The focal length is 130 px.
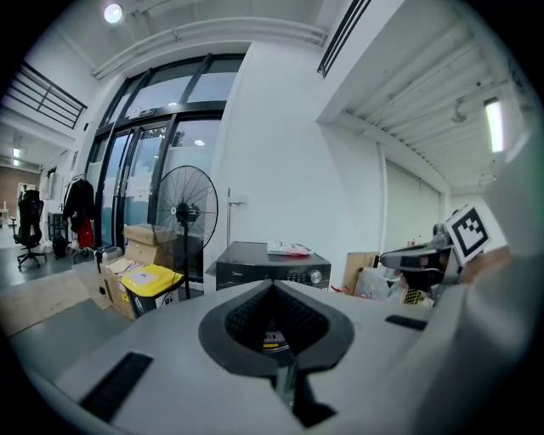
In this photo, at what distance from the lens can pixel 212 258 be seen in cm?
123.6

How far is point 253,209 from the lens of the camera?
4.357ft

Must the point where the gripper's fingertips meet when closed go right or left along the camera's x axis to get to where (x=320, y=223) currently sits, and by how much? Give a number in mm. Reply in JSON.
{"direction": "right", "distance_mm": 559}

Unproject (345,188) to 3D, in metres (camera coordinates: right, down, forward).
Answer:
(0.929, -0.370, 1.464)

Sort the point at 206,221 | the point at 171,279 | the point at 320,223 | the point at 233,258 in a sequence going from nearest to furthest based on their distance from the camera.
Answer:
the point at 233,258
the point at 171,279
the point at 206,221
the point at 320,223

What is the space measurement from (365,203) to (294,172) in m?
1.080

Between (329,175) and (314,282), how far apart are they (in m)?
1.285

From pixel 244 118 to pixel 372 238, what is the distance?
232.1 centimetres

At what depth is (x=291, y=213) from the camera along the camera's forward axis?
137.7 centimetres

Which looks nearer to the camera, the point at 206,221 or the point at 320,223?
the point at 206,221

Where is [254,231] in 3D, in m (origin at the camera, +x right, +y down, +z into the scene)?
(-0.179, 0.147, 1.330)

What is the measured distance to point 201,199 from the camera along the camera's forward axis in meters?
1.194

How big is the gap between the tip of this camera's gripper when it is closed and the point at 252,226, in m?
1.235

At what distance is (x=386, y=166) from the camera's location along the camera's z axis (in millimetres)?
1595

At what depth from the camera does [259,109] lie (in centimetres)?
133.2

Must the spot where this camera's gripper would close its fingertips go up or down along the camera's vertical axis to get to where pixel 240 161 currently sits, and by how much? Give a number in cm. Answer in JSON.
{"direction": "up", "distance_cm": 67.1}

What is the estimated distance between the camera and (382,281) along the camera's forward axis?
104.5 cm

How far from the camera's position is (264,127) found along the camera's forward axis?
134.0 centimetres

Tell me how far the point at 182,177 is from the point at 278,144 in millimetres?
1141

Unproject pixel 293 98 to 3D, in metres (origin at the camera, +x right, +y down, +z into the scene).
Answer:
(0.304, -1.642, 1.383)

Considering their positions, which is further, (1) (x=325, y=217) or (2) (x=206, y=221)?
(1) (x=325, y=217)

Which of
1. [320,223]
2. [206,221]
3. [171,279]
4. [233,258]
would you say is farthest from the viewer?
[320,223]

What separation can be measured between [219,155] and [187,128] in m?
1.063

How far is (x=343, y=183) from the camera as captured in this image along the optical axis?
4.791 feet

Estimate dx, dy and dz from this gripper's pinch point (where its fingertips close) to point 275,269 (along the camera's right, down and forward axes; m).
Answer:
(0.012, 0.194, 0.469)

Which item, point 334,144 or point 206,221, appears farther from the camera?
point 334,144

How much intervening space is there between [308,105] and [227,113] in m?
1.105
